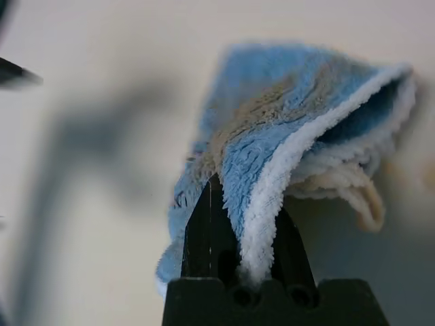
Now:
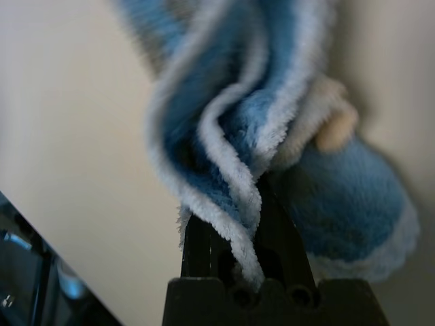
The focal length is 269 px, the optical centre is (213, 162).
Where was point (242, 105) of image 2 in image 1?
moved
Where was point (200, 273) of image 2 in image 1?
on the gripper
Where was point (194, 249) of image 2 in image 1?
on the gripper
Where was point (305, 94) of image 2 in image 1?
moved
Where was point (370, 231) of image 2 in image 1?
out of view
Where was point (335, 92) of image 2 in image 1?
moved
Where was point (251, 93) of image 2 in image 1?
moved
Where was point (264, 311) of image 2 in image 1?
on the gripper
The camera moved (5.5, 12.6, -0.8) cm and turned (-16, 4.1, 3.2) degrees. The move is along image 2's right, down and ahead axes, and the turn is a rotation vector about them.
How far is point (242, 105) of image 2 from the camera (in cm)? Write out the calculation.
In image 1: it moved, so can't triangulate
Estimated depth ≈ 11.3 cm
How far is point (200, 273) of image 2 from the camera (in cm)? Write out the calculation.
In image 1: it moves with the camera, so can't triangulate
Estimated depth ≈ 7.7 cm
